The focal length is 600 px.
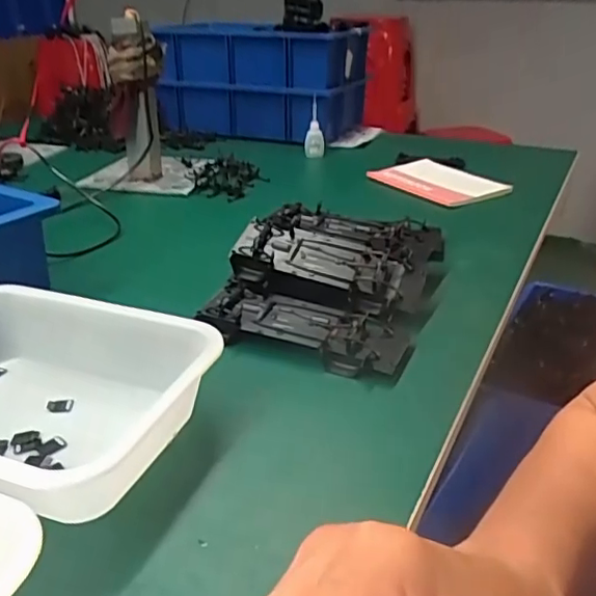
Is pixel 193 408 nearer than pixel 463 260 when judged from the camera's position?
Yes

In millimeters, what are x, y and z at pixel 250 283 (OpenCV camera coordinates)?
(-48, -14, 610)

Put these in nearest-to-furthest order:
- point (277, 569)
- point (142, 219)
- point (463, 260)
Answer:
point (277, 569)
point (463, 260)
point (142, 219)

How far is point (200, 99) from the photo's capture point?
4.275ft

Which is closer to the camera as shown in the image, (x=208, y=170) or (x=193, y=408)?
(x=193, y=408)

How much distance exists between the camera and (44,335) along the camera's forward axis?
0.517 m

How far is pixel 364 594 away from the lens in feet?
0.499

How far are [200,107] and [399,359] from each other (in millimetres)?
958

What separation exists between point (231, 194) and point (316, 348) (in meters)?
0.495

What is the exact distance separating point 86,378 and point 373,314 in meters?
0.272

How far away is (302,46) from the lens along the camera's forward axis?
1.219 m

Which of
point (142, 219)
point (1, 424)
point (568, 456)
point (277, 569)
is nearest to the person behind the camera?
point (568, 456)

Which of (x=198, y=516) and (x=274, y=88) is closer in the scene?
(x=198, y=516)

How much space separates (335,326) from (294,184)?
23.20 inches

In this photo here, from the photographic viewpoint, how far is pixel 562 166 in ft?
3.582

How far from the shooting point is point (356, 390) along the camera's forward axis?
50.2 centimetres

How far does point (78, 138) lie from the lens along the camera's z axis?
4.064 ft

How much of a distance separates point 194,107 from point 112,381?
3.122 ft

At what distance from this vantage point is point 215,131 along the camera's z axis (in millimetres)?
1316

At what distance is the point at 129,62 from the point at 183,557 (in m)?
0.767

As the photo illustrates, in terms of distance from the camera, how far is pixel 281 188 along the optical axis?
3.452ft

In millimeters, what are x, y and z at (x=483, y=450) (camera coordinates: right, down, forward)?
(258, 211, 840)

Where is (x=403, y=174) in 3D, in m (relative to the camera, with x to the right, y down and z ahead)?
(0.181, -0.212, 1.041)
